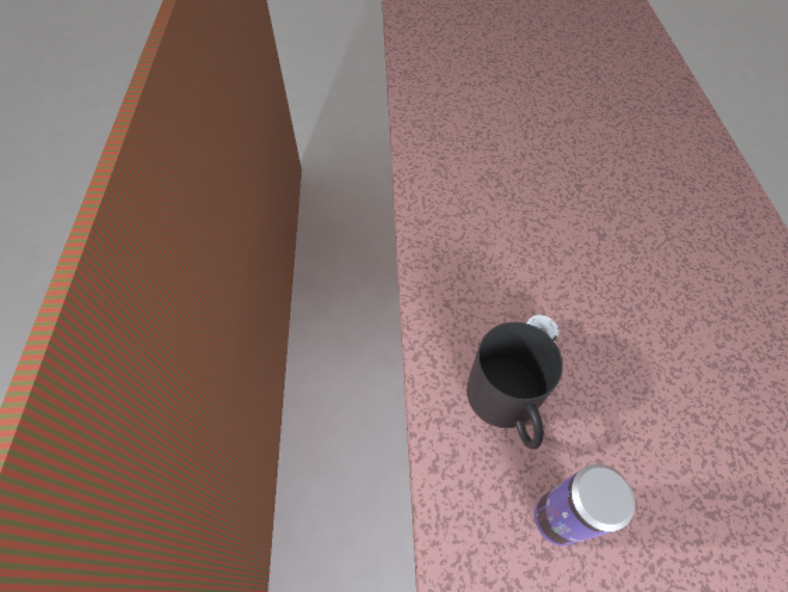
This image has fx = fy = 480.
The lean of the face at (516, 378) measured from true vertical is 90°.
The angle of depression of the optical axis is 58°.
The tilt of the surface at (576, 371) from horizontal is 0°.
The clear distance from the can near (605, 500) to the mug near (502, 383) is 4.0 cm.
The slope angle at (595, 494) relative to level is 0°.
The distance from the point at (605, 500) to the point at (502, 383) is 20.4 cm.
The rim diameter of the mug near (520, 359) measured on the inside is 8.7 cm.
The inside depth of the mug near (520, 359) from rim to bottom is 8.7 cm.
